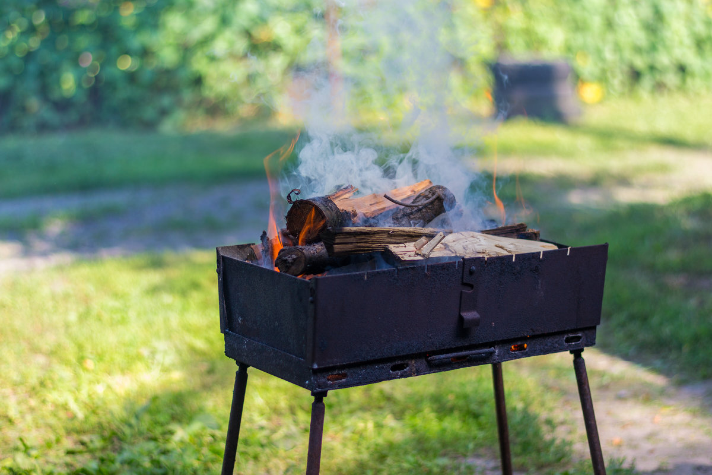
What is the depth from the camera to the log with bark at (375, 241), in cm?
207.8
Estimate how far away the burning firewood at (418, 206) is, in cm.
236.5
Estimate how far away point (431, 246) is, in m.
2.125
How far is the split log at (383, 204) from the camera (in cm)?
233.6
